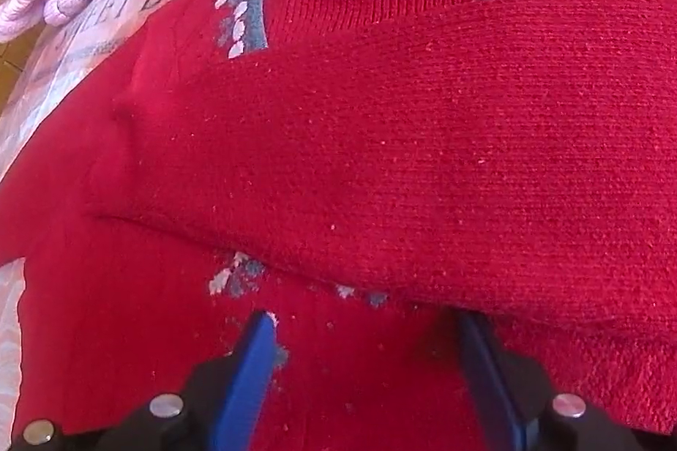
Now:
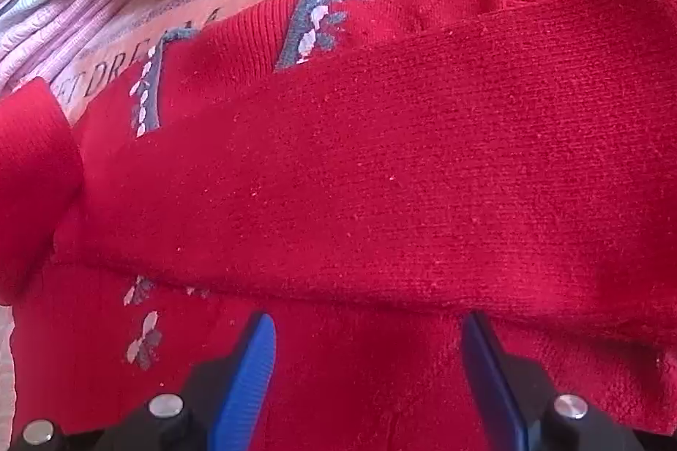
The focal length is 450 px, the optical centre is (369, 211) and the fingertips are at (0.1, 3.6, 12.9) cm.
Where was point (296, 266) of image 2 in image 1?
[565, 278]
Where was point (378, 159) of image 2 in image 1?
out of view
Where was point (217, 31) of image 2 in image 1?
out of view
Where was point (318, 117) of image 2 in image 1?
[579, 69]
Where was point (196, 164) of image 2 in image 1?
[357, 104]
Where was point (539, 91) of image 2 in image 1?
out of view
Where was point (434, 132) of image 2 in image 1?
out of view
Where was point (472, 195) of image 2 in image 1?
out of view
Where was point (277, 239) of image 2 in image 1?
[530, 236]
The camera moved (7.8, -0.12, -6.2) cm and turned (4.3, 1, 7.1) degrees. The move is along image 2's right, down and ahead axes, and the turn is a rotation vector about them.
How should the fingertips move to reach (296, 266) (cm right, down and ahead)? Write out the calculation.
Match in image 1: (565, 278)
Lens distortion: large, but it mostly cancels out here
Without the rotation = (565, 278) rotated by (-4.3, -1, -7.1) degrees = (567, 288)
Shift in x = 567 - 296 = 271 px
Pixels from centre = 567 - 369 = 198 px
Depth = (focal length * move right - pixels from centre * move ahead) / shift = (450 * 7.8 - 198 * (-6.2)) / 271 = (3510 - (-1227.6)) / 271 = 4737.6 / 271 = 17.5 cm
Right of the camera = (x - centre x) * depth / focal length = (296 - 369) * 17.5 / 450 = -2.8 cm
Down from the camera = (y - centre y) * depth / focal length = (266 - 211) * 17.5 / 450 = 2.1 cm
From the fingertips = (right, down, depth) - fingertips = (-2.8, 2.1, 17.5) - (0.1, 3.6, 12.9) = (-2.9, -1.5, 4.6) cm
Between the fingers? no
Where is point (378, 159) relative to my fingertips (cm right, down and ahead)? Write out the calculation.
Match in image 1: out of view, so can't triangulate
Depth ≈ 16.7 cm
Right of the camera = (x - centre x) * depth / focal length = (378 - 369) * 16.7 / 450 = 0.3 cm
Down from the camera = (y - centre y) * depth / focal length = (159 - 211) * 16.7 / 450 = -1.9 cm
From the fingertips = (right, down, depth) - fingertips = (0.3, -1.9, 16.7) - (0.1, 3.6, 12.9) = (0.2, -5.5, 3.8) cm
Between the fingers? no
